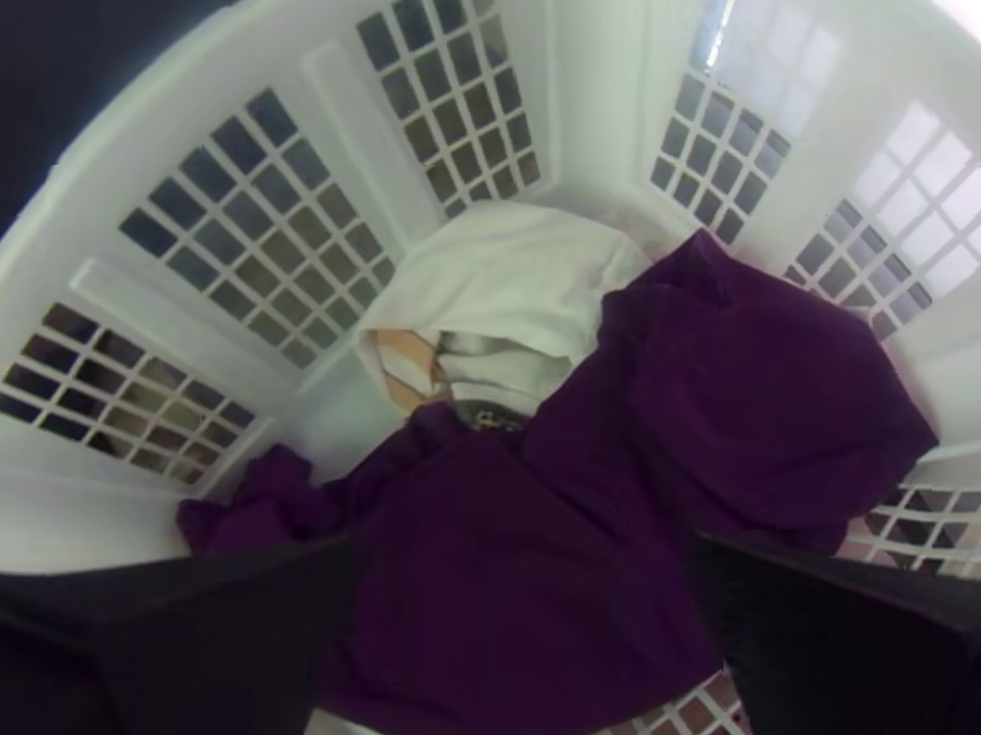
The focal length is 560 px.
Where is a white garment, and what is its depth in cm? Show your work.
Position in the image: (501, 281)
Endpoints: (399, 411), (580, 215)
Apparent span = sqrt((580 - 399)**2 + (411 - 215)**2) = 267 px
Actual span ~ 18.1 cm
Depth = focal length * actual span / apparent span = 560 * 18.1 / 267 = 38.0 cm
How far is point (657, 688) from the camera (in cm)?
27.0
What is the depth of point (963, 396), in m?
0.246
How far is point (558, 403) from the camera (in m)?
0.317
